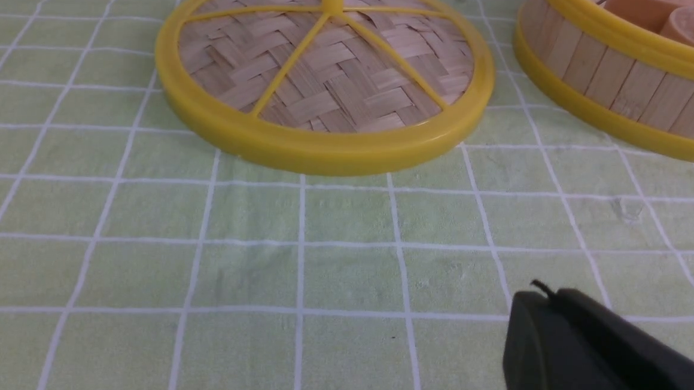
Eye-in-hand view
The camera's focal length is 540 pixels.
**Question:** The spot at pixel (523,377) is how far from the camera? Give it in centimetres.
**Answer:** 10.4 centimetres

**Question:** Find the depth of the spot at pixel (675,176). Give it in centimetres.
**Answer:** 32.9 centimetres

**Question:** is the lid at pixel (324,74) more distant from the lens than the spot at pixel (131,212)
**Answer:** yes

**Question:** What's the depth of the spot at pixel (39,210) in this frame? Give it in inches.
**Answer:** 10.1 inches

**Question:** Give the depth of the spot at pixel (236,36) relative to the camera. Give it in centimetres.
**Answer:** 32.6 centimetres

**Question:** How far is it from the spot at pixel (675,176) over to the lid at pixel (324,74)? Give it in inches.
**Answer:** 8.6 inches

